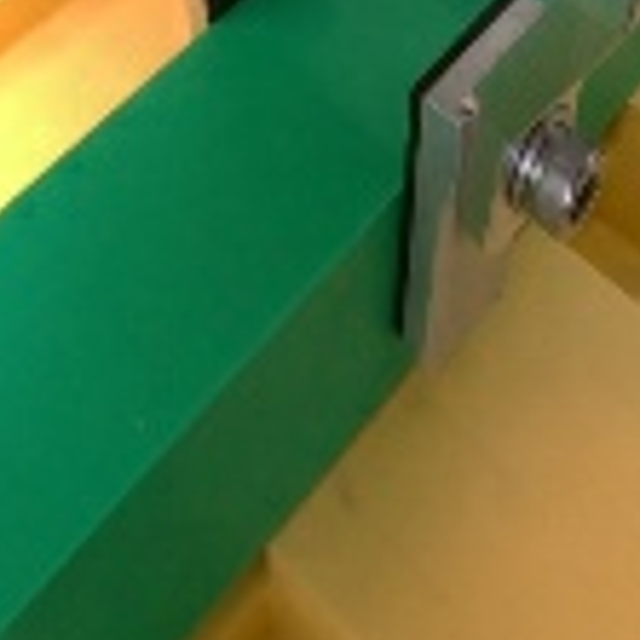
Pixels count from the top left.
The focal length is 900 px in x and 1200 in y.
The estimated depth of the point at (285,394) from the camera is 11.6cm.
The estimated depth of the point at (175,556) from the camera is 11.1cm.
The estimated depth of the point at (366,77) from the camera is 12.9cm.
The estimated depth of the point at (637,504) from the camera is 14.0cm.
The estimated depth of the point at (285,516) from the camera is 13.5cm.
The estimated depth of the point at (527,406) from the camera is 14.9cm.
